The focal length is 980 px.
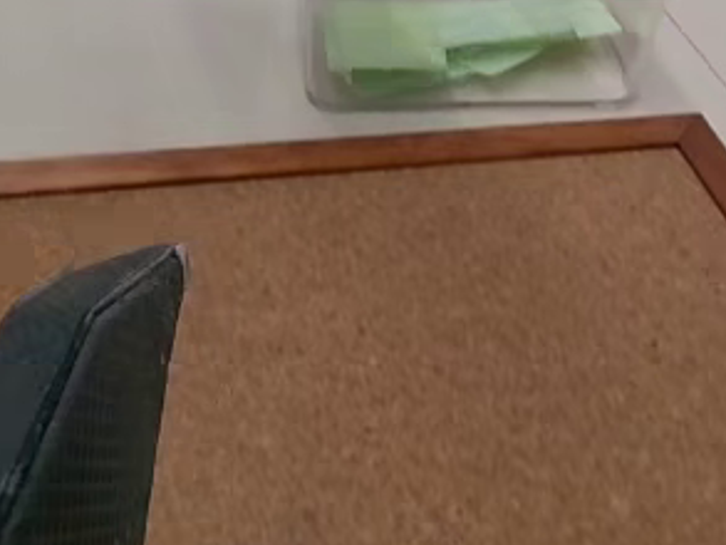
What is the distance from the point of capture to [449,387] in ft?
0.932

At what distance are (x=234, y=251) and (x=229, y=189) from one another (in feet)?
0.104

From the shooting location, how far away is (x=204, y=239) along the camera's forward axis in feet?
1.054

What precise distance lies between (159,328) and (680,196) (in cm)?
29.1

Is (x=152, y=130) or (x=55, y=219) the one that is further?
(x=152, y=130)

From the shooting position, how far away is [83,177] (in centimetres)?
33.8

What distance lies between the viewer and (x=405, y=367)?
28.8cm

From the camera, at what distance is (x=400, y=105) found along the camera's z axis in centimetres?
39.0

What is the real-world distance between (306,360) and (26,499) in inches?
8.85

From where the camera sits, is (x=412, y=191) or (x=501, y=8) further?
(x=501, y=8)

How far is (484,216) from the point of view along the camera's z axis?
1.100 ft

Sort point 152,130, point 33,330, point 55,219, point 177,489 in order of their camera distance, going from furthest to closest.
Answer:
point 152,130, point 55,219, point 177,489, point 33,330

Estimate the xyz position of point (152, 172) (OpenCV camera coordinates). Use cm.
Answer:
(-7.3, -3.5, 34.2)

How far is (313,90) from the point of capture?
390mm

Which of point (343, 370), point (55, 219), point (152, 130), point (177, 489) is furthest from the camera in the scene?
point (152, 130)

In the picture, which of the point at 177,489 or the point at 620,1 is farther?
the point at 620,1

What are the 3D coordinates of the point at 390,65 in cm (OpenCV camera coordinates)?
(1.1, -8.5, 39.8)

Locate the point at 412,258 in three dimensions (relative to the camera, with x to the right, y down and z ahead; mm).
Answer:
(16, -5, 319)

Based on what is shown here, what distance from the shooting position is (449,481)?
0.861ft

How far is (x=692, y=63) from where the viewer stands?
43.4 cm

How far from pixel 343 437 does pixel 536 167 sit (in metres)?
0.138

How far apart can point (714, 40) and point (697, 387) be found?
0.739 feet

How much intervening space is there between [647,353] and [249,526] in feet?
0.423
